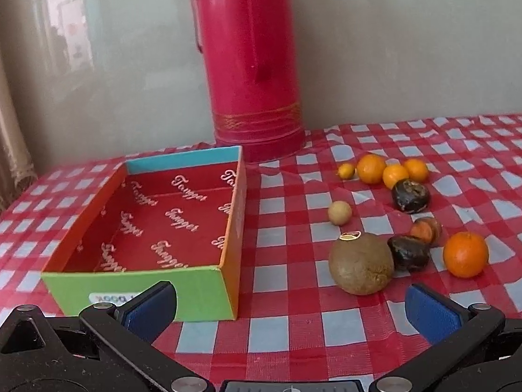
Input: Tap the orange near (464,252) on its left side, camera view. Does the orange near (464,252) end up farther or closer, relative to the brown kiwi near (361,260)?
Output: farther
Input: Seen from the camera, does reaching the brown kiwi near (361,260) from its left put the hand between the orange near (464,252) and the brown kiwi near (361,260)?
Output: no
